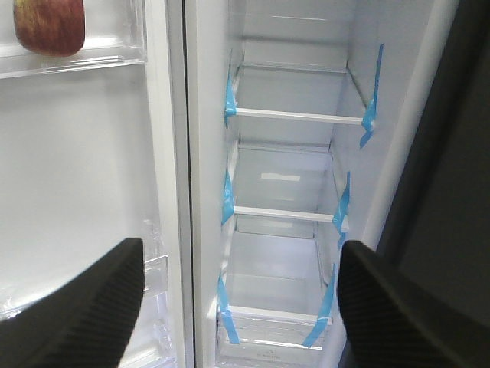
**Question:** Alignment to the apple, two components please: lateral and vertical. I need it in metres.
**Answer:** left: 0.176 m, up: 0.070 m

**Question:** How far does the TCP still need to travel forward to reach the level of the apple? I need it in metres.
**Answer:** ~0.275 m

